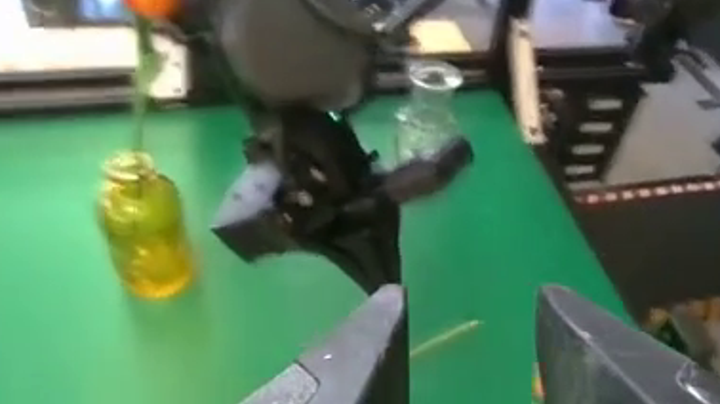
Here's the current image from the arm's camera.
1. Looking at this photo, what's the depth of the surface at (463, 241)? Report lengths in centimeters. Tell me briefly.
It's 62.2 cm away.
2. How much extra distance from the camera does the surface at (128, 366) have compared with the surface at (357, 18)? Report lengths in centimeters. Tell me briefly.
The surface at (128, 366) is 19.3 cm farther back.
3. Is the surface at (663, 109) in excess of 140 cm from the lens? Reply YES or NO.
YES
